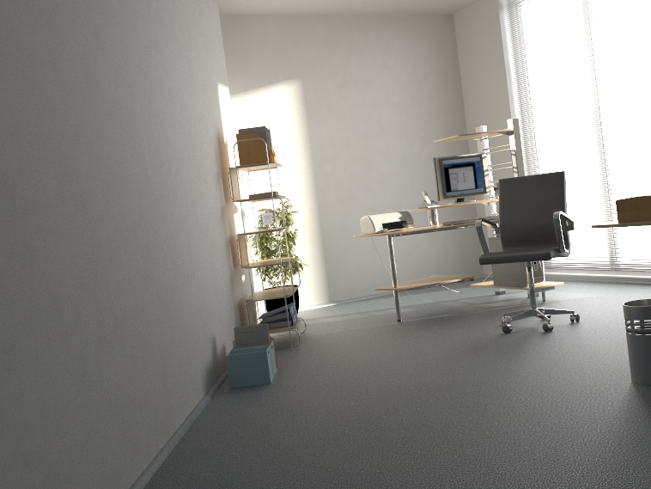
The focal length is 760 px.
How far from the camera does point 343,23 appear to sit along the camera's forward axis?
7.94 meters

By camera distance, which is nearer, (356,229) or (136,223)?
(136,223)

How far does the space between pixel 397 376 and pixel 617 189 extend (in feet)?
12.0

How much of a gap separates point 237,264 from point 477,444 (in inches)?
130

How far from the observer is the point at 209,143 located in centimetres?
540

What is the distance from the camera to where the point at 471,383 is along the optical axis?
3924mm

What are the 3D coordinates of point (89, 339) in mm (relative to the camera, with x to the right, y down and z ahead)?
(-823, 330, 2694)

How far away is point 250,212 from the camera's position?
750cm

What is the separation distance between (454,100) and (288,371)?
15.5 ft

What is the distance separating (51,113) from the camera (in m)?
2.58

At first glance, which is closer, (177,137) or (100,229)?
(100,229)

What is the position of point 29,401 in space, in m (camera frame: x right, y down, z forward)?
(-0.83, 0.44, 2.18)

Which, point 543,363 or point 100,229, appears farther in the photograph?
point 543,363

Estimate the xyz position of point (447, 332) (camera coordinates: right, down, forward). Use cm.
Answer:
(87, 63, 547)

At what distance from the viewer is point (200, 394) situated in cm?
423

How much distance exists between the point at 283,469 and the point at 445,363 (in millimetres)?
1735

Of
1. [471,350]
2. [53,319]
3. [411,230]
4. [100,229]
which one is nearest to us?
[53,319]

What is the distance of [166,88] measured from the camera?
4275mm

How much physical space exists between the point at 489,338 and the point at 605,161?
2.81 metres

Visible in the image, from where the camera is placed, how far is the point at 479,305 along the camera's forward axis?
21.4ft

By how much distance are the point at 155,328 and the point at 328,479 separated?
115cm

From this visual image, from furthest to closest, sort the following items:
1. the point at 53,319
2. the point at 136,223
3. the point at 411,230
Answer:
the point at 411,230 > the point at 136,223 > the point at 53,319

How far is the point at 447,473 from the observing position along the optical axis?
271cm
